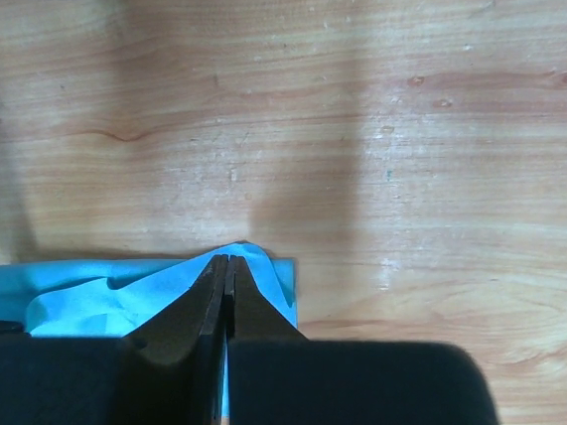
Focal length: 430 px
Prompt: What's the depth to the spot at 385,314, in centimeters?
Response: 17.3 cm

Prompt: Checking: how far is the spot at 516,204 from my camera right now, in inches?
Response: 6.0 in

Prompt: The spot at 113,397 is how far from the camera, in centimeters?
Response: 3.2 cm

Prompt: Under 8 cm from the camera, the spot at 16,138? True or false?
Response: false

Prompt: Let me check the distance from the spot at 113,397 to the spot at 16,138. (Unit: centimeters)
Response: 17.1 cm

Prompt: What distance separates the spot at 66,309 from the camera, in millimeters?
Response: 182 mm

